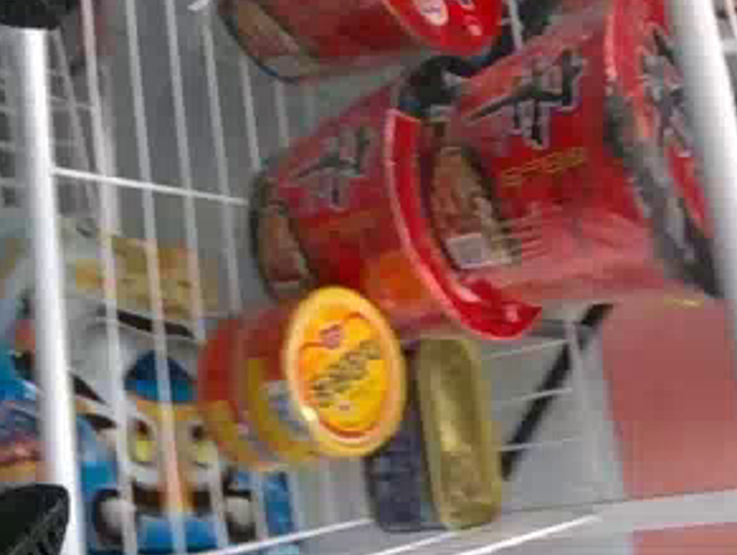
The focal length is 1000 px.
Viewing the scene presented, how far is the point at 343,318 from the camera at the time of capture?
0.451 meters

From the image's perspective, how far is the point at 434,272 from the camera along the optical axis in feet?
1.464

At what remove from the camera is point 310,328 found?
0.436m

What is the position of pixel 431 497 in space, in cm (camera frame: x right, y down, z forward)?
(3.2, 10.9, 49.6)

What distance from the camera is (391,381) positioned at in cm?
46.4

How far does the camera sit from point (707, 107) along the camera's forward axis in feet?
0.838

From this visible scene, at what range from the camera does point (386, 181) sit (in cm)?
44.0

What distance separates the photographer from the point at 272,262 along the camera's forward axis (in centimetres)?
49.6

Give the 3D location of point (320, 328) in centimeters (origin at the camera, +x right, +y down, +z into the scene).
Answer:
(-2.0, 2.2, 43.9)

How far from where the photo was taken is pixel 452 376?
1.684 feet

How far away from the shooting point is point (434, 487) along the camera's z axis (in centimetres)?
49.6

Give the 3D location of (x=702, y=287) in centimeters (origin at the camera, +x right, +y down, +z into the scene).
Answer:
(13.7, 0.4, 40.1)
